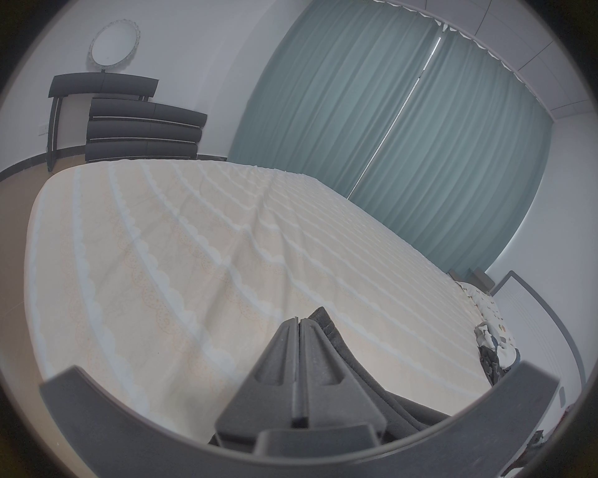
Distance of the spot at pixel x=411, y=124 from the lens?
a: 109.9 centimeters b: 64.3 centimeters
a
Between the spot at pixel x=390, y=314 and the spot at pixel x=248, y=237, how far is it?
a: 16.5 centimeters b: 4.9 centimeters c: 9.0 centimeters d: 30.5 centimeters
d
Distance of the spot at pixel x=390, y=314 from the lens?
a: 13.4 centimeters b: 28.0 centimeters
b
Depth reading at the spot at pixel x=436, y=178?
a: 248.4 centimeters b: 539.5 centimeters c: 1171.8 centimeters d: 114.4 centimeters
d
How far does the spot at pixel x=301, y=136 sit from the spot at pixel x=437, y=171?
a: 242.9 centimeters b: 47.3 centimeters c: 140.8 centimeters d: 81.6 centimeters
c
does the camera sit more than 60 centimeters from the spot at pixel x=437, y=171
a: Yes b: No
a
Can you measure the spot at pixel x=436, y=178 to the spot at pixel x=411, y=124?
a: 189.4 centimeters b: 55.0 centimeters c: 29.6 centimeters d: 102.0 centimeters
b
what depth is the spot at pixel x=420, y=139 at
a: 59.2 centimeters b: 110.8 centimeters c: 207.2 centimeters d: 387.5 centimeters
b
